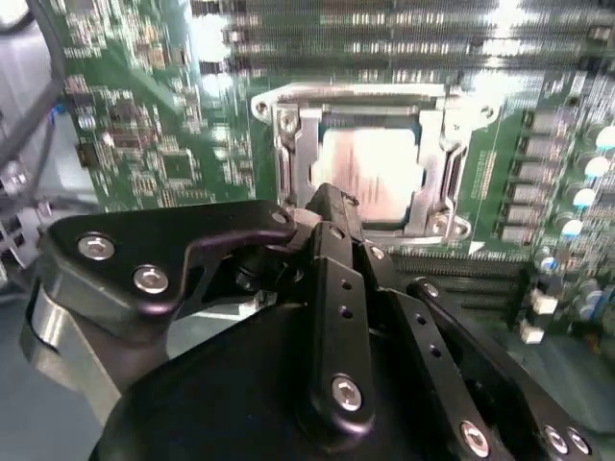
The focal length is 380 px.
Query: Where along the depth axis is the point at x=428, y=36, counting from the camera?
Options: 5.7 inches | 11.7 inches
Result: 5.7 inches
Query: How do the point at x=236, y=97 and the point at x=305, y=214 compare, which is closer to the camera?
Options: the point at x=236, y=97 | the point at x=305, y=214
Result: the point at x=305, y=214
Query: From this vantage point, how far off is the point at x=127, y=298?
Options: 0.3 inches | 0.7 inches | 2.5 inches | 1.3 inches
Result: 2.5 inches
Query: Depth estimate for the point at x=562, y=387, please.
Options: 7.2 inches | 15.5 inches
Result: 7.2 inches
Query: What's the distance from my viewpoint to the point at x=239, y=129?
Options: 6.9 inches | 13.1 inches
Result: 6.9 inches
Query: If I'm looking through this camera, how far away is the point at x=223, y=370?
Options: 12.2 inches | 5.6 inches | 2.5 inches
Result: 2.5 inches
Query: Not the pixel distance, the real one: how far is the point at x=562, y=387 from the point at x=223, y=370?
Options: 2.3 inches | 4.1 inches | 7.5 inches
Result: 7.5 inches
